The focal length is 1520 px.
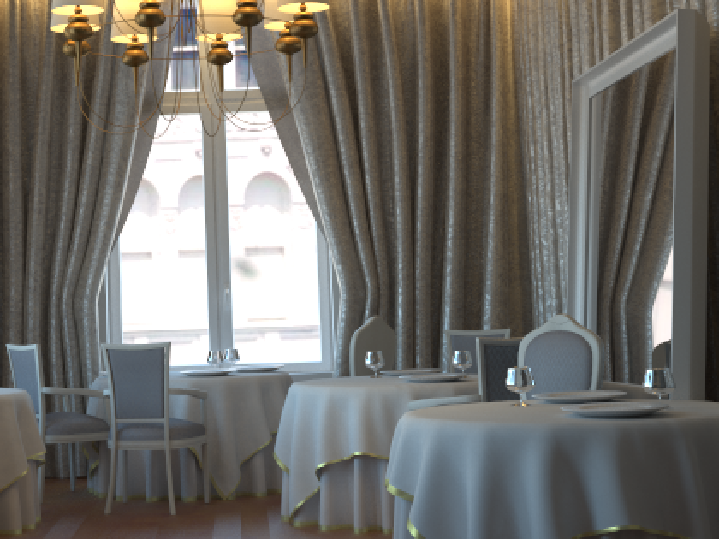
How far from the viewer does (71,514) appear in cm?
1004

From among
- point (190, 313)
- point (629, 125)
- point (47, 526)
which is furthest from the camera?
point (190, 313)

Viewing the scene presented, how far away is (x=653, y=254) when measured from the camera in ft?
25.7

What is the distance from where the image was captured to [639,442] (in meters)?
6.00

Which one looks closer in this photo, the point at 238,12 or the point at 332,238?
the point at 238,12

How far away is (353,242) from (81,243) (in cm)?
221

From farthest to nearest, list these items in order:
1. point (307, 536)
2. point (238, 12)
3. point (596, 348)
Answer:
point (307, 536) > point (596, 348) > point (238, 12)

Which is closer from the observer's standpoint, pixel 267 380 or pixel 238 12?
pixel 238 12

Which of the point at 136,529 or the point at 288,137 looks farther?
the point at 288,137

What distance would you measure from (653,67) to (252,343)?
38.9 ft

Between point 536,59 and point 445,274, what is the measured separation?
1889mm

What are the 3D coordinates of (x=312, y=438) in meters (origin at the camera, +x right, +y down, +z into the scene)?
(-0.29, 1.02, 9.32)

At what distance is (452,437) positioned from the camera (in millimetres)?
6235

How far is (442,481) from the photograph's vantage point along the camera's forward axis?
6260 mm

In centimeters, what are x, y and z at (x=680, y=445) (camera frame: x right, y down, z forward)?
(120, 66, 604)

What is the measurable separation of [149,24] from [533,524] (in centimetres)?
280

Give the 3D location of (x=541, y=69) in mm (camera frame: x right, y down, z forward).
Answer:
(1371, -1518, 11618)

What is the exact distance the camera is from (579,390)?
7354mm

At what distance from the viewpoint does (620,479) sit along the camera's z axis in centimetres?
593

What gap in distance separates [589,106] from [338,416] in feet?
7.84

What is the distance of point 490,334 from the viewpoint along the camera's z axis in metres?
11.2

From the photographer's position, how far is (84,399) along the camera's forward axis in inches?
479

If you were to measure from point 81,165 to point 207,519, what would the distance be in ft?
13.0
